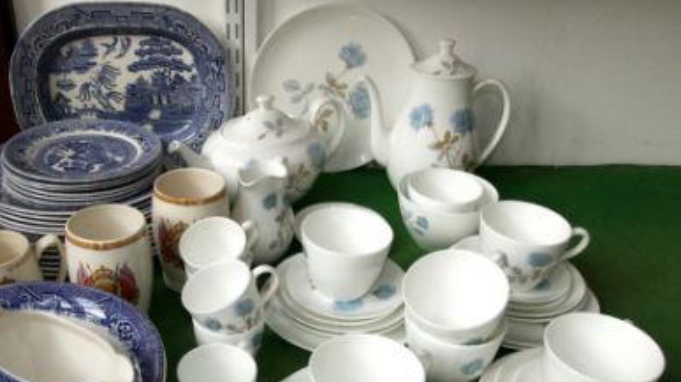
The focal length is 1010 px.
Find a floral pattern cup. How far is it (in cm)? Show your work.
Pixel: (528, 240)
Edges: (479, 227), (583, 250)
Apparent span = √((583 − 479)² + (250 − 227)²) = 107 px
Real span ≈ 11.2 cm
Depth = focal length × real span / apparent span = 1010 × 11.2 / 107 = 105.7 cm
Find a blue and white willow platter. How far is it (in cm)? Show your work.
Pixel: (122, 69)
Edges: (13, 57), (231, 83)
Apparent span = √((231 − 13)² + (83 − 57)²) = 220 px
Real span ≈ 28.0 cm
Depth = focal length × real span / apparent span = 1010 × 28.0 / 220 = 128.5 cm
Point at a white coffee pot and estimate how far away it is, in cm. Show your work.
Pixel: (435, 118)
Edges: (386, 166), (497, 80)
Apparent span = √((497 − 386)² + (166 − 80)²) = 140 px
Real span ≈ 17.1 cm
Depth = focal length × real span / apparent span = 1010 × 17.1 / 140 = 123.4 cm
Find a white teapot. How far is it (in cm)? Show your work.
Pixel: (271, 143)
Edges: (169, 152), (342, 132)
Apparent span = √((342 − 169)² + (152 − 132)²) = 174 px
Real span ≈ 20.0 cm
Depth = focal length × real span / apparent span = 1010 × 20.0 / 174 = 116.1 cm
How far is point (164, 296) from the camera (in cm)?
113.9
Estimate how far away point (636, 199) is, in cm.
132.9
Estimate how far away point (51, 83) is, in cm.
129.3
